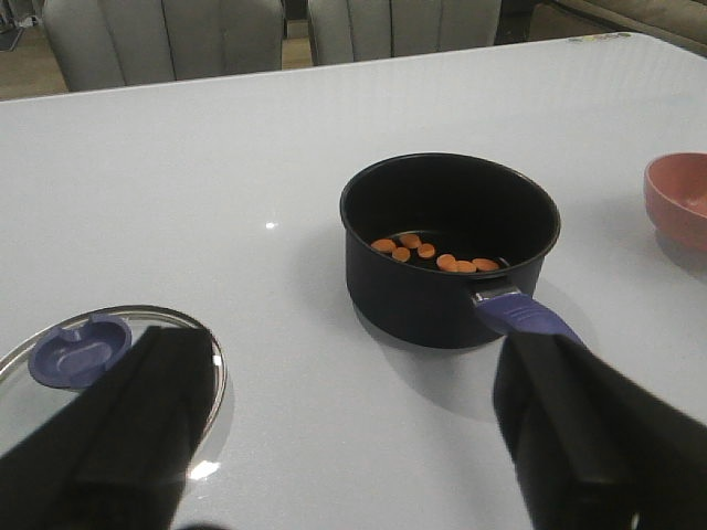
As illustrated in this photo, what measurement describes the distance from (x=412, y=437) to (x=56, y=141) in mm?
574

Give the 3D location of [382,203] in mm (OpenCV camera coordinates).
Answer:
(26, -34, 499)

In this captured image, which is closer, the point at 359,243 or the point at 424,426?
the point at 424,426

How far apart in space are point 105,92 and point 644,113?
0.770 meters

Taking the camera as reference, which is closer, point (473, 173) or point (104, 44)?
point (473, 173)

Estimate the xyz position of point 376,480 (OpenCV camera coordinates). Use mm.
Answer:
(13, 149, 337)

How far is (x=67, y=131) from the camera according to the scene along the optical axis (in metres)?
0.698

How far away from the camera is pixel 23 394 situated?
38.4 cm

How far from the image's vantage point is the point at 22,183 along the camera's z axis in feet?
1.967

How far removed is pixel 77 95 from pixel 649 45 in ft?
3.177

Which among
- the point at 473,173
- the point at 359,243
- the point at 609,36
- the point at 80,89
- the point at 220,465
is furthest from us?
the point at 80,89

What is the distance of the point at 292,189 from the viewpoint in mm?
600

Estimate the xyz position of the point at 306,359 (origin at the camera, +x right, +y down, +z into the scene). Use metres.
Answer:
(-0.037, 0.090, 0.411)

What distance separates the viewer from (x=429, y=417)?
37.1 centimetres

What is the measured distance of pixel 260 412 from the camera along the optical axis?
375 mm

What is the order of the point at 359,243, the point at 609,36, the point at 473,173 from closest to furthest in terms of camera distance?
the point at 359,243
the point at 473,173
the point at 609,36

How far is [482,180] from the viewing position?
0.470 m

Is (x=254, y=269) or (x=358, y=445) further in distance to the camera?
(x=254, y=269)

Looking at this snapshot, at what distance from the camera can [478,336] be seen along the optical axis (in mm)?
408

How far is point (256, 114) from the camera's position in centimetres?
74.8

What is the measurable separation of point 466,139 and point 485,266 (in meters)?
0.262

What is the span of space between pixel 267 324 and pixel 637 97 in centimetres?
67.4
